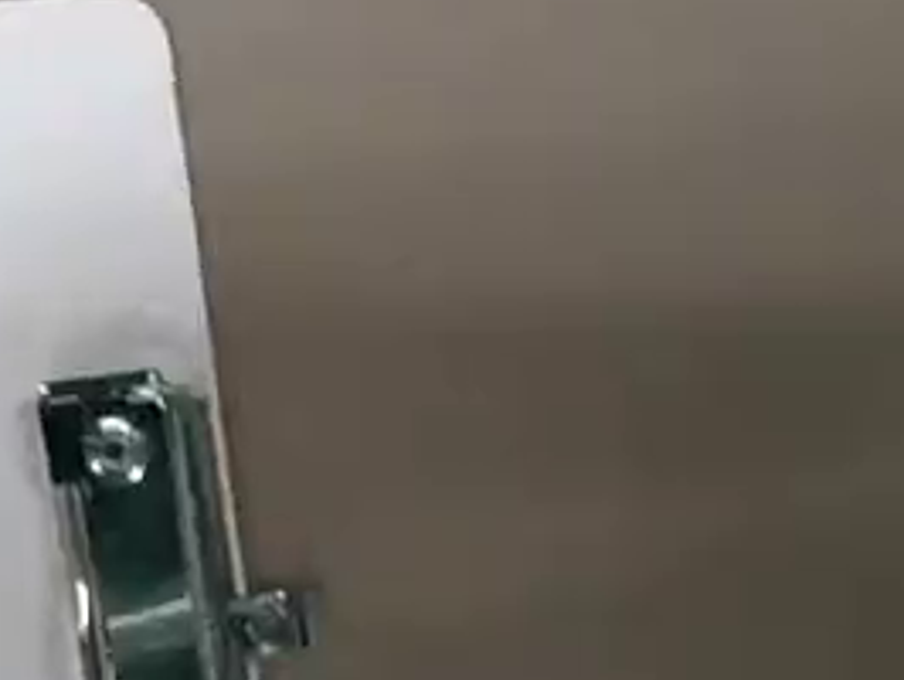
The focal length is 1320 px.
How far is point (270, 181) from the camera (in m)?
0.222
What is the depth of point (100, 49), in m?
0.214
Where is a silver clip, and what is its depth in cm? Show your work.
Pixel: (168, 627)
Opposite edges: (80, 645), (311, 607)
Size in pixels = √((311 − 80)² + (645 − 607)²) = 234 px
Physical size ≈ 4.1 cm
Depth = focal length × physical size / size in pixels = 1320 × 4.1 / 234 = 23.1 cm
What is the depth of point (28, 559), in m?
0.233
